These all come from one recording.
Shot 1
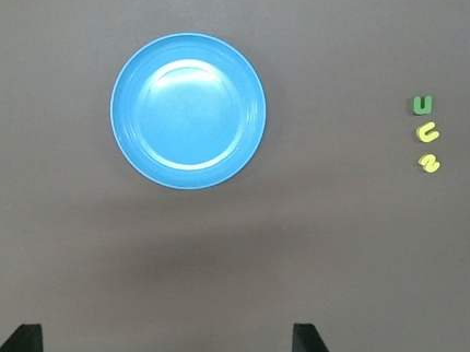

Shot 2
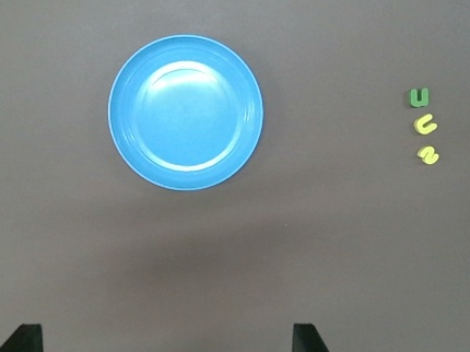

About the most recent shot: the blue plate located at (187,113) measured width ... 19.9 centimetres
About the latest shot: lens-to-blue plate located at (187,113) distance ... 55.7 centimetres
